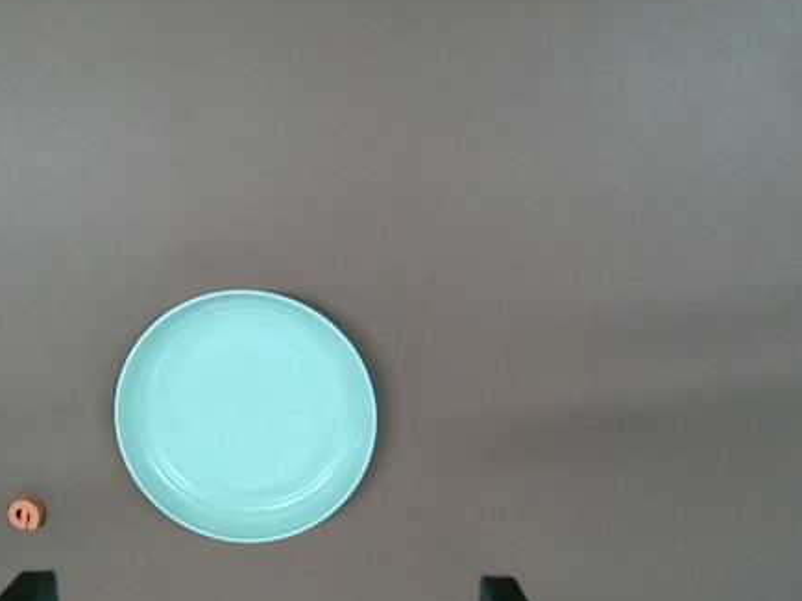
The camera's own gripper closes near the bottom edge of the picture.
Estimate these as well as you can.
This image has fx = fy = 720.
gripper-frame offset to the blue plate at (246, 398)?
0.045 meters to the left; 0.038 meters down; 0.394 meters forward
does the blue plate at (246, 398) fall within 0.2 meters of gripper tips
Nope
